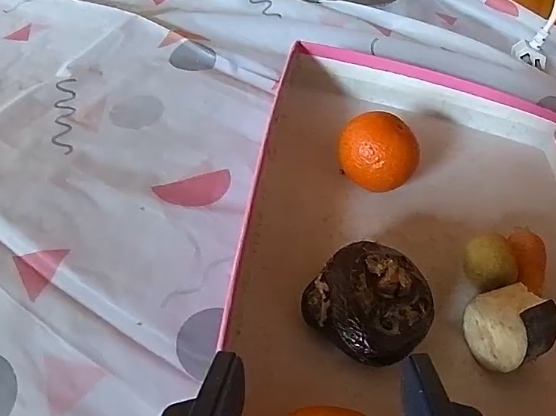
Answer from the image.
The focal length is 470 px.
**Which sideways nudge to the eggplant chunk is the risky one with the smaller orange located at (377, 151) nearby, left or right from the camera's view?**
left

**If the eggplant chunk were shoved sideways into the smaller orange located at (377, 151), which side of the eggplant chunk would take the hit, right or left, as the camera sees it?**
left

**Sorting by position in the frame with the highest in the image listed first, which of the eggplant chunk or the small yellowish fruit located at (490, 261) comes first?**
the small yellowish fruit

**Splitting the photo down the middle, which half would be safe to throw away if the small yellowish fruit located at (490, 261) is needed, left or right?**
left

**If a gradient fades the image to black at its bottom edge, which of the eggplant chunk or the small yellowish fruit located at (490, 261) would be dimmed more?**
the eggplant chunk

